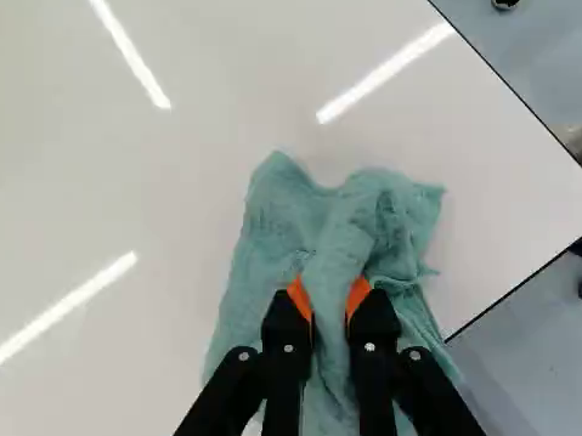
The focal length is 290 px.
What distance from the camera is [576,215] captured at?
18.8cm

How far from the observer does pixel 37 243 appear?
267 millimetres

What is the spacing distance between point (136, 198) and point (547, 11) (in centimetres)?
146.2

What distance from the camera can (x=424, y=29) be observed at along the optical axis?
0.756 ft

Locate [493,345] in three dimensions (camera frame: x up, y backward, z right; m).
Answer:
(-0.411, -0.845, 0.651)

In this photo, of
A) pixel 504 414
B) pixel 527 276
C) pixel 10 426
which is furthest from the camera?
pixel 504 414

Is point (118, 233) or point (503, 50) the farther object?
point (503, 50)

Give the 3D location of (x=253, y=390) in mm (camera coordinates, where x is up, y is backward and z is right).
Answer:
(-72, -120, -15)

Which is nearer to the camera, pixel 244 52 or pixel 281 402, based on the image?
pixel 281 402

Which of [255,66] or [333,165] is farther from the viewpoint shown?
[255,66]

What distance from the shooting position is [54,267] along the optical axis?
0.260 metres

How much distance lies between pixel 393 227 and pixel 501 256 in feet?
0.346

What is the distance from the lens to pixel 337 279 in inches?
5.42

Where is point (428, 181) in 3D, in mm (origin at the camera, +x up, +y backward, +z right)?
(28, -213, 105)

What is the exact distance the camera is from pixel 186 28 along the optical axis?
27.1cm

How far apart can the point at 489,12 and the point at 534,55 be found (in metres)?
0.227

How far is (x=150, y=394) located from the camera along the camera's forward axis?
0.230 metres

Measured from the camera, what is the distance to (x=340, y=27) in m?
0.244

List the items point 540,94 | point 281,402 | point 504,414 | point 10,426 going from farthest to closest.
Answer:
point 540,94 → point 504,414 → point 10,426 → point 281,402

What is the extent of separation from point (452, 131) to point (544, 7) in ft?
4.250

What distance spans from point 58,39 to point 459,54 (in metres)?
0.354

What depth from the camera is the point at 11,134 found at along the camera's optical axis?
28.9 cm

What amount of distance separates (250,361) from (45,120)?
0.960 feet
